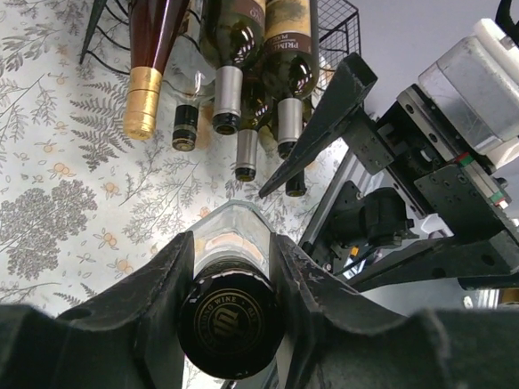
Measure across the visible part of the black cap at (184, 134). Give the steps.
Physical size ≈ 5.8 cm
Edges: (183, 151), (187, 105)
Size in pixels = sqrt((187 - 183)^2 + (151 - 105)^2) = 46 px
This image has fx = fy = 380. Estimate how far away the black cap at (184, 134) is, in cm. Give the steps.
Distance = focal length * physical size / size in pixels = 380 * 5.8 / 46 = 47.9 cm
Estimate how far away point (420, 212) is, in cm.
26.5
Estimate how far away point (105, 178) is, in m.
0.460
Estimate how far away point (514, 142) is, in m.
0.175
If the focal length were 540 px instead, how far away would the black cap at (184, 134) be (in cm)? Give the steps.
Distance = focal length * physical size / size in pixels = 540 * 5.8 / 46 = 68.1 cm
